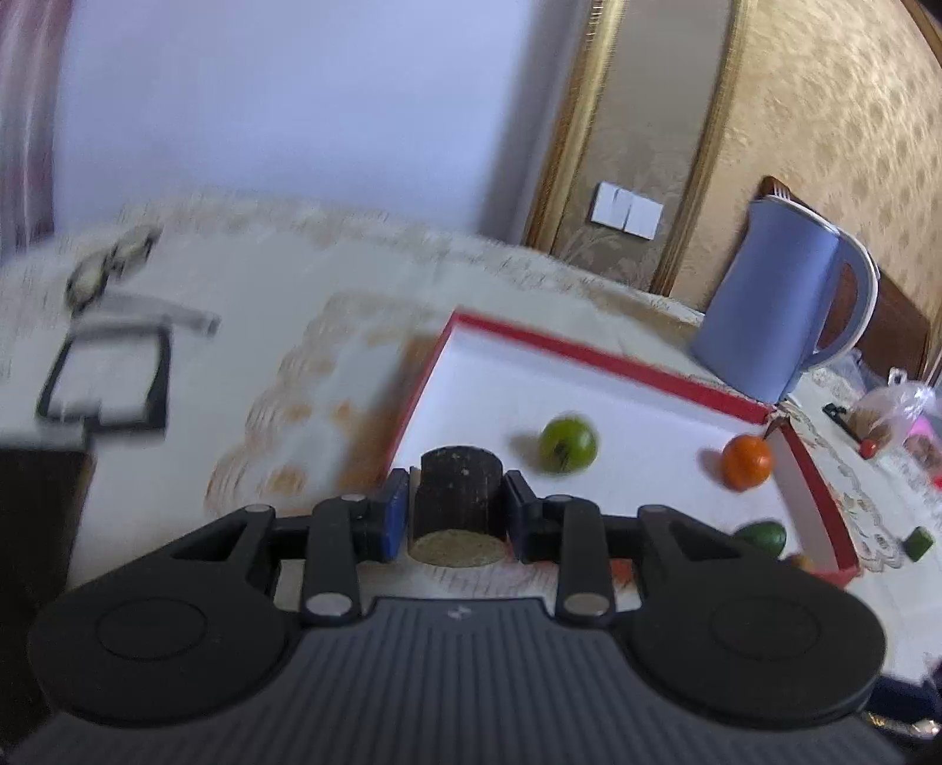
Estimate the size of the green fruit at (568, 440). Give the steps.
Actual size ~ 3.2 cm
Endpoints: (568, 416), (568, 472)
Apparent size = 472 - 416 = 56 px
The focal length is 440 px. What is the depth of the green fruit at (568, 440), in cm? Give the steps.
Distance = focal length * actual size / apparent size = 440 * 3.2 / 56 = 25.1 cm
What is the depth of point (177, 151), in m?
0.74
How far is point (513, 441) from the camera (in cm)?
26.7
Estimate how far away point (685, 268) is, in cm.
100.7
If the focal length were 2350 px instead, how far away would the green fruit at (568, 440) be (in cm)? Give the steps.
Distance = focal length * actual size / apparent size = 2350 * 3.2 / 56 = 134.3 cm
